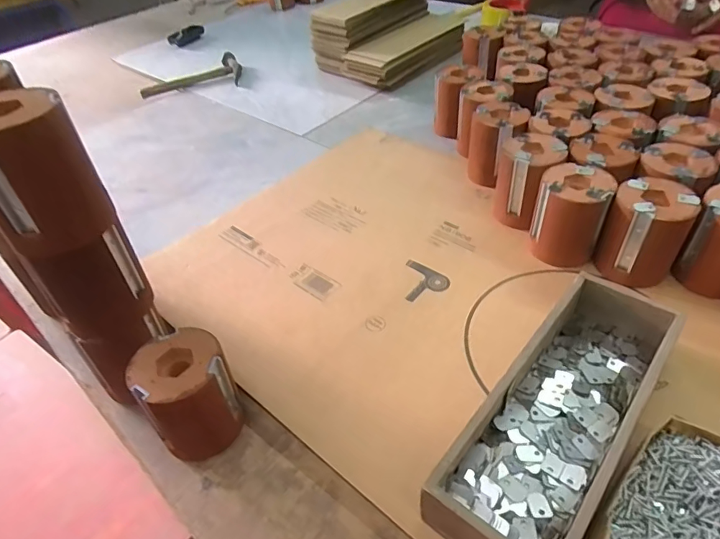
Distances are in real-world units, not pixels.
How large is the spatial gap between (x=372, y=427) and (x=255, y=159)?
0.56m

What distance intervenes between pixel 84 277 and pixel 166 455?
7.15 inches

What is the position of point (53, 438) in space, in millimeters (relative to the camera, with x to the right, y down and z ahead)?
(-474, 262, 732)

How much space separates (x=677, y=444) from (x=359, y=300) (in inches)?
12.97

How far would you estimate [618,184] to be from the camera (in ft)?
1.75

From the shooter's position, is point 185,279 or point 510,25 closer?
point 185,279

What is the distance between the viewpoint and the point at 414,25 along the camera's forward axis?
1.10 meters

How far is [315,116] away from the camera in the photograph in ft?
3.11

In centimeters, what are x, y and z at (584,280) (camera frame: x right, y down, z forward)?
(22.7, 1.2, 48.0)

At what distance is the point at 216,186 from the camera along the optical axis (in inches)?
30.67

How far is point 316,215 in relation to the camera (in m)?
0.68

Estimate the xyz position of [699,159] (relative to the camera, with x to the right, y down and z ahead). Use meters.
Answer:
(0.396, -0.129, 0.553)

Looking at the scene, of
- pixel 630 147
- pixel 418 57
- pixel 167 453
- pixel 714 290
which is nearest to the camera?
pixel 167 453

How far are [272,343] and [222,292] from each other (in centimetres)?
10.8

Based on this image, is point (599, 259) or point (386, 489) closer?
point (386, 489)

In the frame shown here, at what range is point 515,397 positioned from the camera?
0.42 metres

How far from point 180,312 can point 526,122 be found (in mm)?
518

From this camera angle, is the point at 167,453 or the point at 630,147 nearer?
the point at 167,453

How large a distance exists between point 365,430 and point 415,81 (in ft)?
2.60

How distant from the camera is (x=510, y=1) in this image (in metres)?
1.18

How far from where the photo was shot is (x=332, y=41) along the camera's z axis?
99.3 cm

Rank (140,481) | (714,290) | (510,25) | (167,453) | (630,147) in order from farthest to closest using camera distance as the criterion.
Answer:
(510,25) > (140,481) > (630,147) > (714,290) > (167,453)

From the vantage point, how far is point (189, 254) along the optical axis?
24.91 inches
